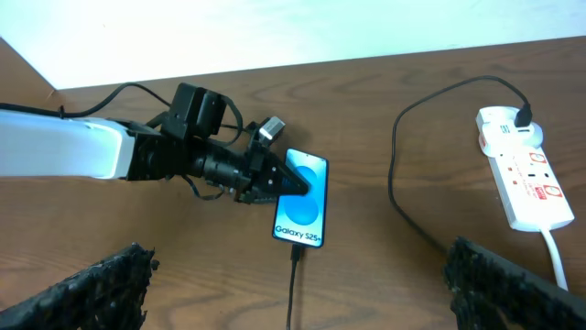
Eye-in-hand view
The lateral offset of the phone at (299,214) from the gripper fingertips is 13 millimeters to the right.
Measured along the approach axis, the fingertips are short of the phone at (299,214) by 302 millimeters.
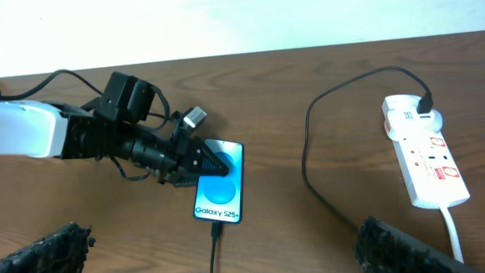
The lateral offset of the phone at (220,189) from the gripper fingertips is 7 millimeters to the right.
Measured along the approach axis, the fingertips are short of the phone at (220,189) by 315 millimeters.
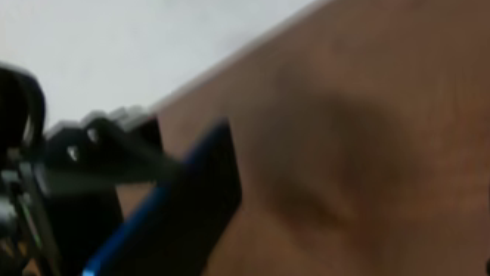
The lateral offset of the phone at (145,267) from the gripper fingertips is 50 millimeters to the left.
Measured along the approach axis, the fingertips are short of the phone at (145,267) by 122 millimeters.
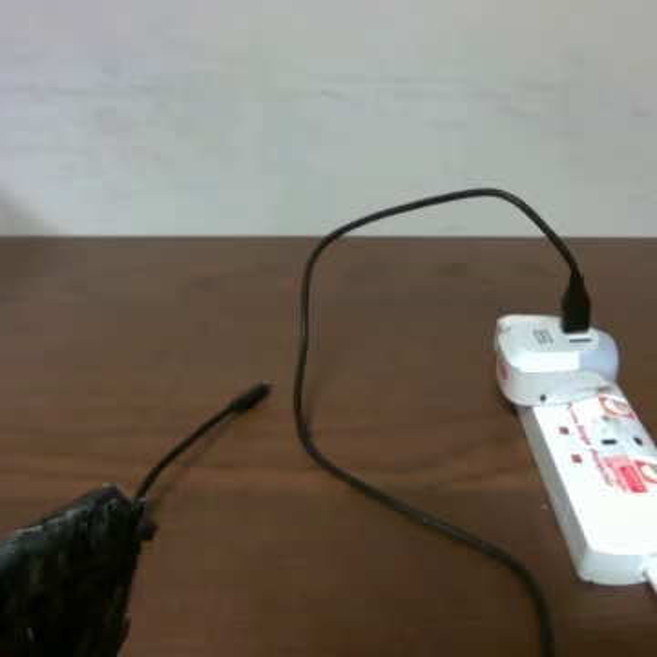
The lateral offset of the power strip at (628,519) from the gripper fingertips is 97 millimeters to the right.
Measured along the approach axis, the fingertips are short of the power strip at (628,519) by 141 millimeters.
